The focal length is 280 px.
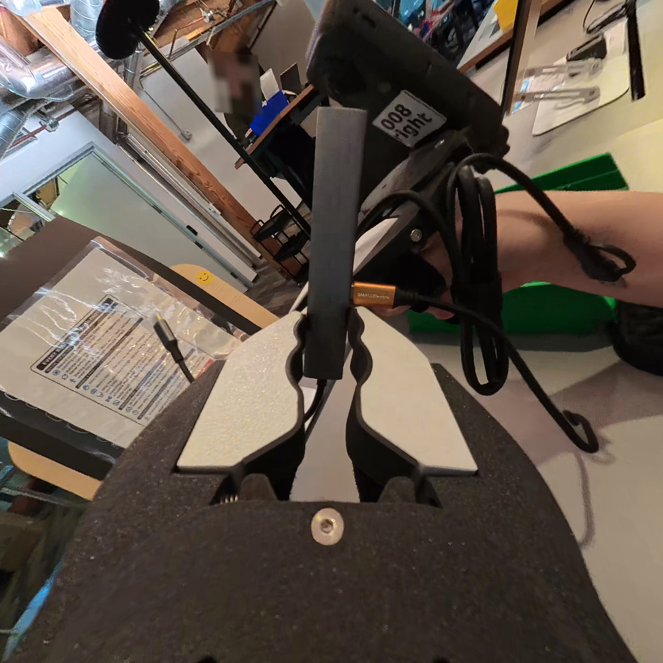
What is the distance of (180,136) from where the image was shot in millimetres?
4392

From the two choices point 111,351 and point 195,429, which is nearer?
point 195,429

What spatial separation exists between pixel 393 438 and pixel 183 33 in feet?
20.12

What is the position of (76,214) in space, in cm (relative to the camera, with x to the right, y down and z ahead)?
(-317.8, -146.1, 346.7)

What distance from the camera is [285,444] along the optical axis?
0.07m

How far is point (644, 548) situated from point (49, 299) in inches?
25.99

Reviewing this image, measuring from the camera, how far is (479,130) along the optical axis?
15.7cm

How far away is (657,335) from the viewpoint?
0.873ft

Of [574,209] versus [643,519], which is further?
[643,519]

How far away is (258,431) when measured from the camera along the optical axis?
0.07 meters

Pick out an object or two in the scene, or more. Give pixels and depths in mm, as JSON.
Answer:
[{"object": "silver plug", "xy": [163, 328], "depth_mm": 389}, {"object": "orange usb-c plug", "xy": [375, 295], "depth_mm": 137}, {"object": "grey hub", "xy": [335, 222], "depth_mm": 120}, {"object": "green bin", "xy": [556, 312], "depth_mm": 308}]

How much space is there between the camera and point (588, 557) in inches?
8.69

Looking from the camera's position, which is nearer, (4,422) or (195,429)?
(195,429)

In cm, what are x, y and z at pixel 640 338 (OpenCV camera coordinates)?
(30.4, 0.7, 27.4)

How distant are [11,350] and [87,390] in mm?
94

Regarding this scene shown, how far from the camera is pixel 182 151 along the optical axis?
8.401 feet

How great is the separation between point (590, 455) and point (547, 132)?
77.4cm

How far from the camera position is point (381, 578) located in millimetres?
43
